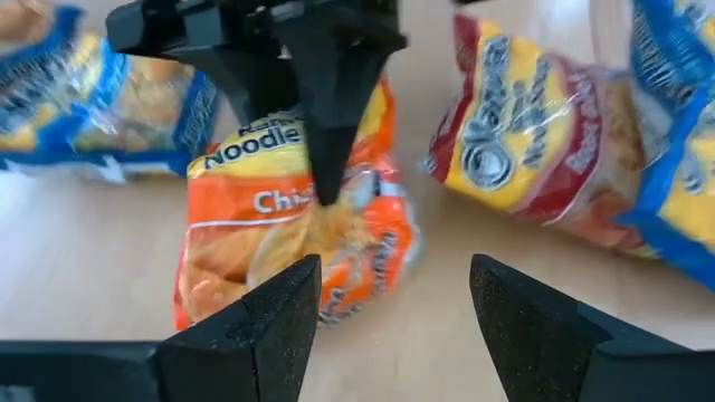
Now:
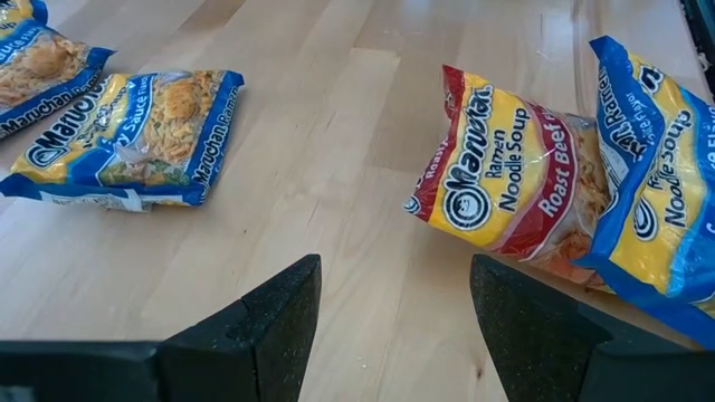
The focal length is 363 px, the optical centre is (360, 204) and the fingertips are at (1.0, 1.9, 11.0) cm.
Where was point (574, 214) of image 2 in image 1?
[605, 171]
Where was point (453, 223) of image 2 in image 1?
[472, 183]
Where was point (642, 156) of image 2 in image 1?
[691, 100]
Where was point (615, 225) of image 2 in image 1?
[662, 177]
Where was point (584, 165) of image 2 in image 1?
[613, 118]
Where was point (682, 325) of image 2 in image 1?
out of view
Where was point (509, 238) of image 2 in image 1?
[535, 198]
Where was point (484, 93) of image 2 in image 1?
[500, 43]
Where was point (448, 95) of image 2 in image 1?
[459, 46]
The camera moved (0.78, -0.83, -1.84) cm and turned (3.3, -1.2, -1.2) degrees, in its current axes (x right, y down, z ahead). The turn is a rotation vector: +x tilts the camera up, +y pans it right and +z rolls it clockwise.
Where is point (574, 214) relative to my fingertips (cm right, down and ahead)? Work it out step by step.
Same point in image 1: (605, 171)
Lens distortion: small
Corrected for the turn = (605, 171) rotated by (-3.3, 1.2, 1.2) degrees = (616, 197)
Disparity in x = 616 - 574 = 42 px
Pixels from centre = 616 - 360 = 256 px
Depth = (focal length * move right - pixels from centre * move ahead) / disparity = (363 * 0.78 - 256 * (-1.84)) / 42 = (283.14 - (-471.04)) / 42 = 754.18 / 42 = 18.0 cm
Right of the camera = (x - centre x) * depth / focal length = (574 - 360) * 18.0 / 363 = 10.6 cm
Down from the camera = (y - centre y) * depth / focal length = (214 - 204) * 18.0 / 363 = 0.5 cm
Offset = (right, down, depth) - fingertips = (10.6, 0.5, 18.0) - (1.0, 1.9, 11.0) = (9.6, -1.4, 7.0) cm
Would closing now pinch that exact spot? no
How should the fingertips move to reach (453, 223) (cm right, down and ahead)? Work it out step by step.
Same point in image 1: (472, 183)
Lens distortion: small
Corrected for the turn = (472, 183) rotated by (-3.3, 1.2, 1.2) degrees = (480, 206)
Disparity in x = 480 - 453 = 27 px
Pixels from centre = 480 - 360 = 120 px
Depth = (focal length * move right - pixels from centre * move ahead) / disparity = (363 * 0.78 - 120 * (-1.84)) / 27 = (283.14 - (-220.8)) / 27 = 503.94 / 27 = 18.7 cm
Right of the camera = (x - centre x) * depth / focal length = (453 - 360) * 18.7 / 363 = 4.8 cm
Down from the camera = (y - centre y) * depth / focal length = (223 - 204) * 18.7 / 363 = 1.0 cm
Offset = (right, down, depth) - fingertips = (4.8, 1.0, 18.7) - (1.0, 1.9, 11.0) = (3.8, -0.9, 7.7) cm
Would closing now pinch that exact spot? no
